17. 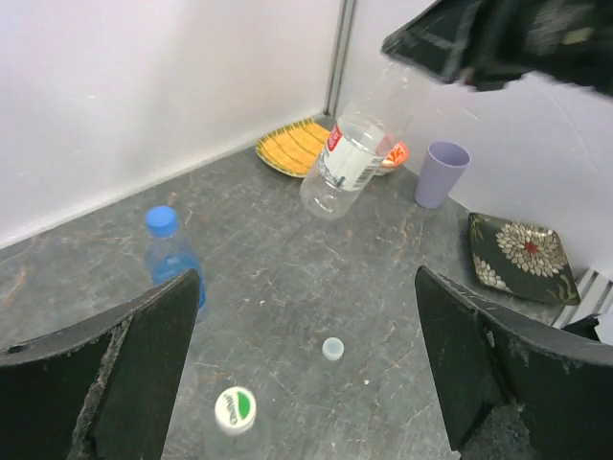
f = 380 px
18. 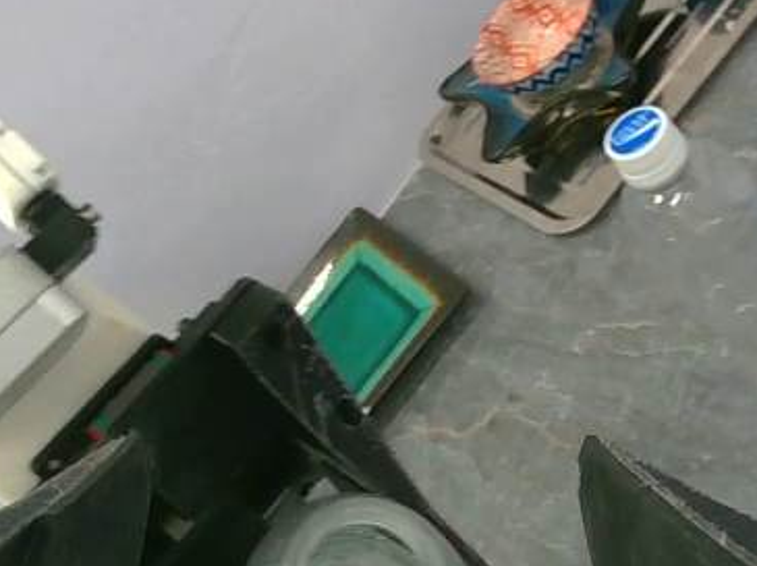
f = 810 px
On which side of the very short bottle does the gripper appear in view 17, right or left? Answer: Right
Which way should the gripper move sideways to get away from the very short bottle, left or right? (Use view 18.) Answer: Left
